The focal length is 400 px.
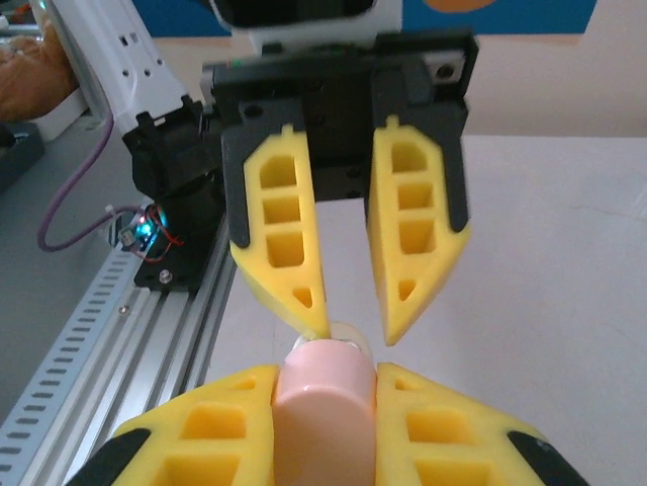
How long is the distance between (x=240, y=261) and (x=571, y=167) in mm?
604

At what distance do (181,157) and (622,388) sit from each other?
433 mm

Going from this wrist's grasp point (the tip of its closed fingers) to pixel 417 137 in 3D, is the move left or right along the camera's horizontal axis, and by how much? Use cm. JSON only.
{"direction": "right", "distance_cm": 2.7}

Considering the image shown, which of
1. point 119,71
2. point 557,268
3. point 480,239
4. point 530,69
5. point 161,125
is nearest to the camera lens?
point 119,71

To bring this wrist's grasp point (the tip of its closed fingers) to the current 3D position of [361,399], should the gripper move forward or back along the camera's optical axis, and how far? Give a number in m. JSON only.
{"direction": "back", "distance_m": 0.023}

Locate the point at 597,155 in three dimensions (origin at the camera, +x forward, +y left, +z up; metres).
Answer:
(0.591, -0.415, 0.132)

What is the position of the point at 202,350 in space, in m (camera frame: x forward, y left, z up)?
(0.359, 0.108, -0.098)

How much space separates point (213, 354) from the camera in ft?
1.165

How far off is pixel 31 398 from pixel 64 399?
0.092ft

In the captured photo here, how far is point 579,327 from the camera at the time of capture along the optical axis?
1.207ft

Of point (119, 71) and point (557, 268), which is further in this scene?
point (557, 268)

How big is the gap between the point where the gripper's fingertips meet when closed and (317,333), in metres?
0.014

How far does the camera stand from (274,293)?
0.357ft

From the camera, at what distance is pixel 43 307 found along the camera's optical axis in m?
0.399

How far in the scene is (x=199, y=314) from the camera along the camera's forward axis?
1.274ft

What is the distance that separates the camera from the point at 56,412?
1.047 feet

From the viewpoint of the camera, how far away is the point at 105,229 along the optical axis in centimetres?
48.5

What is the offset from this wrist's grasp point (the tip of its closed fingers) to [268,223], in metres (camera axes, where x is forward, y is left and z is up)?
(0.026, 0.017, 0.040)

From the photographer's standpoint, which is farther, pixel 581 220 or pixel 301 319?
pixel 581 220

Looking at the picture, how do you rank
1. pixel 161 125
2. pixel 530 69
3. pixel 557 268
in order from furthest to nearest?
1. pixel 530 69
2. pixel 557 268
3. pixel 161 125

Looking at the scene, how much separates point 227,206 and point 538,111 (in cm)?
75.0

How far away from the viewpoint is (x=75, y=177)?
383mm

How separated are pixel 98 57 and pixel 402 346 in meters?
0.366

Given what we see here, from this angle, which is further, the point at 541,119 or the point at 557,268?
the point at 541,119

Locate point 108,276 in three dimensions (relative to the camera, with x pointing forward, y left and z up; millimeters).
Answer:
(428, 231, -37)

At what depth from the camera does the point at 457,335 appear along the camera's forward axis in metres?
0.365

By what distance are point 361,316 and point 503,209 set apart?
25.2cm
